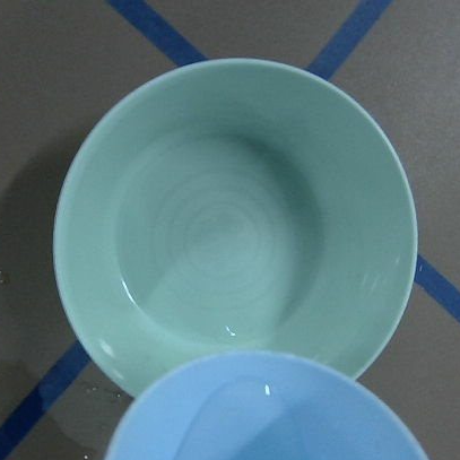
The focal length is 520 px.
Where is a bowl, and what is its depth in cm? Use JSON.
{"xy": [235, 215], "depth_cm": 20.8}
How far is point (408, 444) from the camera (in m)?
0.14
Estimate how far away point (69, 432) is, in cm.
21.3
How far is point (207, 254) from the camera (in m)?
0.21
